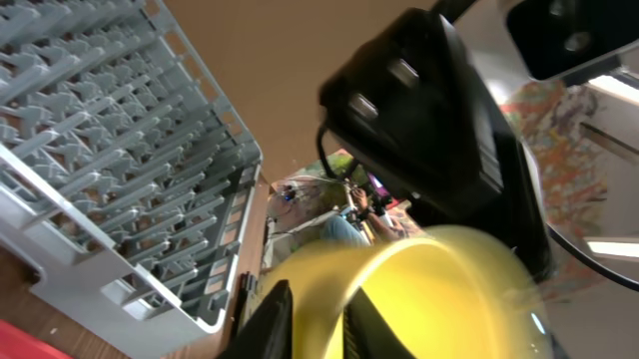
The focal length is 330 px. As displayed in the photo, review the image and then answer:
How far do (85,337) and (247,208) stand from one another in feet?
0.939

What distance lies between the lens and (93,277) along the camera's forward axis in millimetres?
306

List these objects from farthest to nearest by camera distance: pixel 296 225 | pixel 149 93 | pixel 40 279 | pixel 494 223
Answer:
pixel 296 225
pixel 149 93
pixel 40 279
pixel 494 223

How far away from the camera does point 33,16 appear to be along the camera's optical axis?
0.334 metres

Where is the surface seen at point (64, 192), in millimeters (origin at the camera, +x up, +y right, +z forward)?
(-13, -263, 330)

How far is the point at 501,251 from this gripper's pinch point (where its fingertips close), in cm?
7.8

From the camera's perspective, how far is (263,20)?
68.6 centimetres

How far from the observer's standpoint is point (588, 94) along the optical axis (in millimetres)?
2656

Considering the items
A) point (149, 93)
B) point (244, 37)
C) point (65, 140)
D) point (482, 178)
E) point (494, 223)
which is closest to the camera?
point (482, 178)

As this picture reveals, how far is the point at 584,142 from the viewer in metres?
2.901

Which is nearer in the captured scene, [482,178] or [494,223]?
[482,178]

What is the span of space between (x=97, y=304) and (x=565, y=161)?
145.41 inches

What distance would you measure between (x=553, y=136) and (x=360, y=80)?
3421 millimetres

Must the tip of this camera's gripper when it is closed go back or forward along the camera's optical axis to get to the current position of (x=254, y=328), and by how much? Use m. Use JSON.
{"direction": "back", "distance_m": 0.030}

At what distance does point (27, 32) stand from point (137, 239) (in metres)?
0.276

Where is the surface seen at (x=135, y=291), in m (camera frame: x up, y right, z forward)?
(-0.114, -0.189, 0.328)

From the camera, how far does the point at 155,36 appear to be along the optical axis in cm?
61.0

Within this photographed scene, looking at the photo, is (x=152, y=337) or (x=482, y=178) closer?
(x=482, y=178)

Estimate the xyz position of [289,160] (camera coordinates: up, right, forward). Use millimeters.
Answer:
(58, -89, 929)

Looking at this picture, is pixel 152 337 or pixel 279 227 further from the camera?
pixel 279 227

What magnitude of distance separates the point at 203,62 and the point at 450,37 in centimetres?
62.5

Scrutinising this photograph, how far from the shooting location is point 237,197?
2.025ft

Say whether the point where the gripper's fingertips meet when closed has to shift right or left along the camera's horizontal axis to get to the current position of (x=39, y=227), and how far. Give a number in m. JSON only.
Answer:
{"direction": "left", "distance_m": 0.242}

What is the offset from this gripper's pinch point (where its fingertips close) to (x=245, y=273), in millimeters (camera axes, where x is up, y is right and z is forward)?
(-158, -153, 568)

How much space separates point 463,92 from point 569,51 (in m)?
0.078

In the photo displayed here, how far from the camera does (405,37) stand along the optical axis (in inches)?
5.57

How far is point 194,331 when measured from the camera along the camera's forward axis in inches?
13.95
